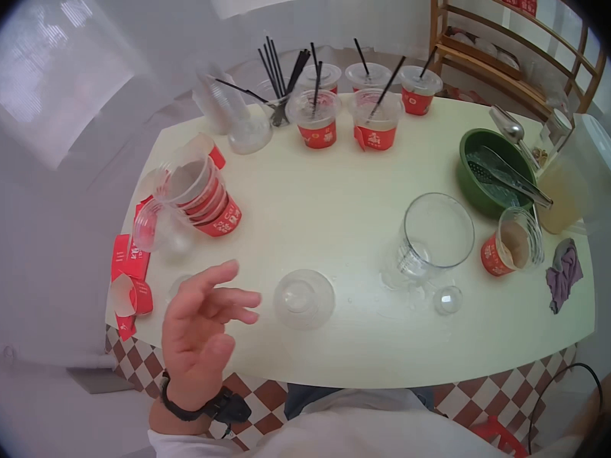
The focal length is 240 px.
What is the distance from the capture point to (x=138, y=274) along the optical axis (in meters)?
0.42

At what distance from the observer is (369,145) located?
414mm

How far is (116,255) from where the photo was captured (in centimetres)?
45.0

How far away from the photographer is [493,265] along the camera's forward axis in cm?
27.4

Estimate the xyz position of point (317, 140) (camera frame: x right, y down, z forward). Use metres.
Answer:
(0.023, -0.165, 0.418)

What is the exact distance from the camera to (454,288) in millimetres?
286

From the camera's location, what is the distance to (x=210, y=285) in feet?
0.49

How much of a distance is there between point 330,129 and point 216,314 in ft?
1.17

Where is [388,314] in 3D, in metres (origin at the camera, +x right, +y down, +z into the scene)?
(0.124, 0.126, 0.317)

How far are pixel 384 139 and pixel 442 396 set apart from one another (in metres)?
1.10

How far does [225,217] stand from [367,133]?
28.2 centimetres

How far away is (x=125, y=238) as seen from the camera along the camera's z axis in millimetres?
461

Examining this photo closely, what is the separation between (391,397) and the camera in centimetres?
31.5

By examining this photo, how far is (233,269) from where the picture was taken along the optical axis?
0.508ft

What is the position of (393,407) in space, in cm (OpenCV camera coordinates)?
(15.1, 29.1, 28.4)

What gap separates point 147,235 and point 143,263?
100mm
